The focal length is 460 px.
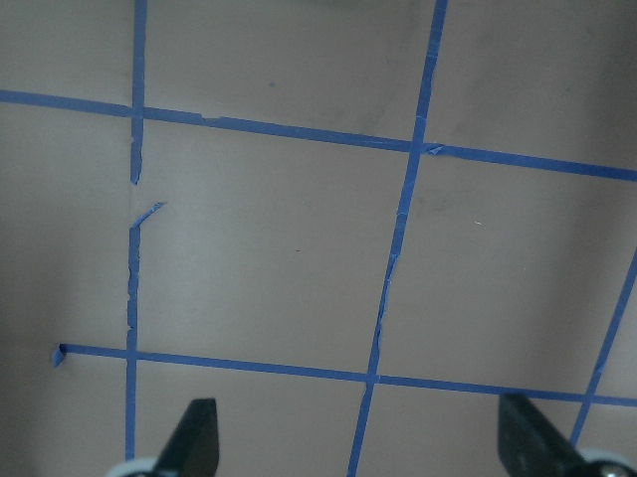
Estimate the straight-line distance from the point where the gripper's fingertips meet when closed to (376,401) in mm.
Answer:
347

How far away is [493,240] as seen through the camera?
1.433ft

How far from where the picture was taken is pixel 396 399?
19.11 inches

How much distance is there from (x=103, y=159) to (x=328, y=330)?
26.1cm

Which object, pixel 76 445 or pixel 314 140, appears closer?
pixel 314 140

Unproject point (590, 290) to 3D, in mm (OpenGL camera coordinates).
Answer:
(268, -50, -456)

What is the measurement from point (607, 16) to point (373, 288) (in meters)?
0.306

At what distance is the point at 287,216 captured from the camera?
16.66 inches

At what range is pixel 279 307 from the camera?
1.475 feet

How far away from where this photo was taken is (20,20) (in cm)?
36.8

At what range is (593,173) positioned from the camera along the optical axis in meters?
0.420

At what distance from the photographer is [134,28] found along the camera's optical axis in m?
0.373

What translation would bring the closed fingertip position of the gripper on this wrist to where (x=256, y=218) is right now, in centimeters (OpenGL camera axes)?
(-7.0, 7.8, -26.2)

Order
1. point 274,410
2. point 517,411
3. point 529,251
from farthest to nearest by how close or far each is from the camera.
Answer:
point 274,410 > point 529,251 > point 517,411

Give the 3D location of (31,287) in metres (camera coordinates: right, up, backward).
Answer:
(-0.272, -0.045, -0.435)

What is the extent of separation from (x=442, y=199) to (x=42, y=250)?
14.61 inches

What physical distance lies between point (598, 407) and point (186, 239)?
46.7cm

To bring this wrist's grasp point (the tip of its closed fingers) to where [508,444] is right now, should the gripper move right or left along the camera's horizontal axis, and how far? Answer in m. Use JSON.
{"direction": "right", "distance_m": 0.044}

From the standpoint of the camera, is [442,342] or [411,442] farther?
[411,442]

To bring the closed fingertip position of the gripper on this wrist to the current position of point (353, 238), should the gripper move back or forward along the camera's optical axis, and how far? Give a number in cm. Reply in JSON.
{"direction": "forward", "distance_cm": 27.1}

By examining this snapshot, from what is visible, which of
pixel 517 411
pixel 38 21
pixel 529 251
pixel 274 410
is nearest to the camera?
pixel 517 411

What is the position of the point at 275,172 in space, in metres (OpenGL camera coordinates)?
(-0.040, 0.060, -0.411)

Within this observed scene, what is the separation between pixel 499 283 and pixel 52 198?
1.387 ft

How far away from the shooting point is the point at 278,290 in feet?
1.458

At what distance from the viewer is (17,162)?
0.401 m

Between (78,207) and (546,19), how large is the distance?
0.434 metres

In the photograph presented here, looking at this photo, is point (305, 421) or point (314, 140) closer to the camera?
point (314, 140)
